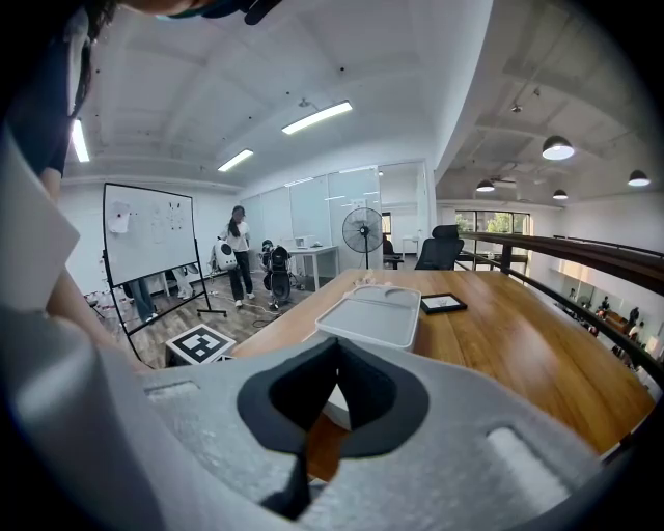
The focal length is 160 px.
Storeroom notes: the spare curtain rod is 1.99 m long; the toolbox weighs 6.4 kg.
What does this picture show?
A wide-angle view from a gripper over a wooden table with a pale tray on it, in a bright office-like room with a whiteboard, a standing fan and a person in the background.

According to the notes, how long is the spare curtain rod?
The spare curtain rod is 1.99 m long.

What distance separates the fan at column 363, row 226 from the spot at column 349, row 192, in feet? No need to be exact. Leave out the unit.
3

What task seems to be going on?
Handling something at a table with a gripper

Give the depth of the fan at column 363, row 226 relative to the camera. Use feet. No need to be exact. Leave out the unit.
9

